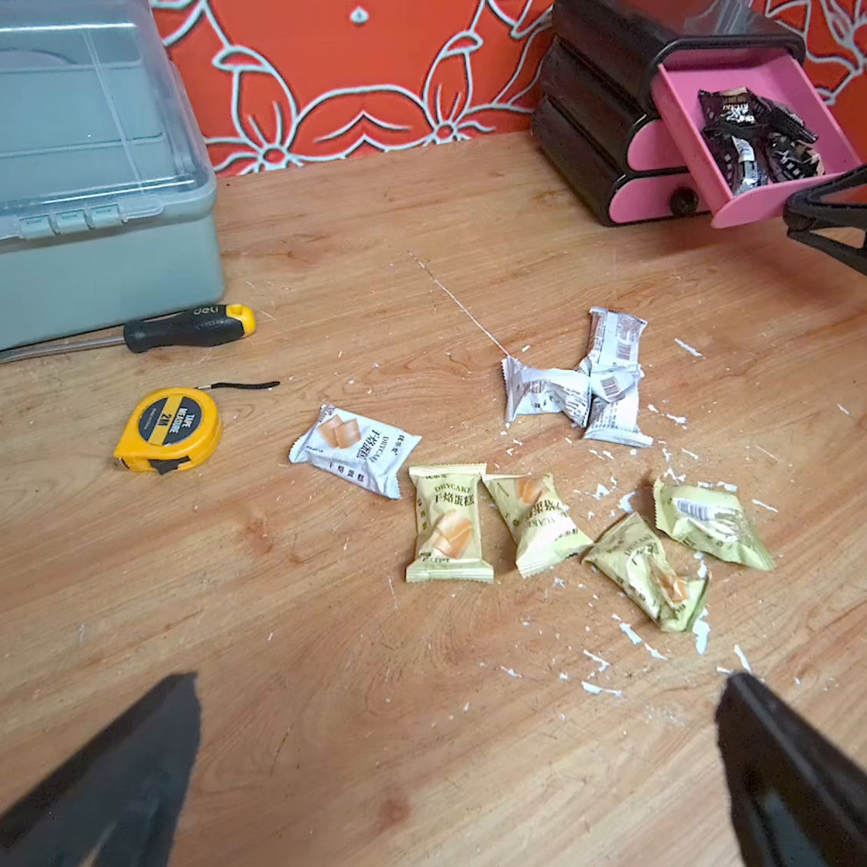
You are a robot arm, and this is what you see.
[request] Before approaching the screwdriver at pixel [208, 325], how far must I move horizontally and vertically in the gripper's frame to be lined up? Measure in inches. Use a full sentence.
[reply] The in-plane displacement from the gripper axis to the screwdriver at pixel [208, 325] amounts to 7.7 inches to the left and 2.0 inches down.
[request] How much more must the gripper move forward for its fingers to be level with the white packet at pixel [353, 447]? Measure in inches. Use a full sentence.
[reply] The forward distance from the fingertips along the gripper's pointing direction to the white packet at pixel [353, 447] is 9.9 inches.
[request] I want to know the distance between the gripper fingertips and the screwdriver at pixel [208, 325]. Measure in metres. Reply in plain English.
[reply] Straight-line range from the fingertips to the screwdriver at pixel [208, 325]: 0.393 metres.
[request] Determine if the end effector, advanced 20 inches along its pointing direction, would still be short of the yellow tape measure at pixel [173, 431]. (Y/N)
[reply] N
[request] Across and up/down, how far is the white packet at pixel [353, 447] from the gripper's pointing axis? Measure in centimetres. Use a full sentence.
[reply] To line the gripper up with the white packet at pixel [353, 447] in its own frame, it should move 6.8 centimetres to the left and 10.4 centimetres down.
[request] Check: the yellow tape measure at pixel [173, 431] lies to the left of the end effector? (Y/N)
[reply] Y
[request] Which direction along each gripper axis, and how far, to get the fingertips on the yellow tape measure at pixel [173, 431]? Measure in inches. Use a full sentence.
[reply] The fingertips will meet the yellow tape measure at pixel [173, 431] after a gripper-frame move of 7.5 inches to the left, 3.6 inches down and 9.8 inches forward.
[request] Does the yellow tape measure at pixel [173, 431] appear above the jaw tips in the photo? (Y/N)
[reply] Y.
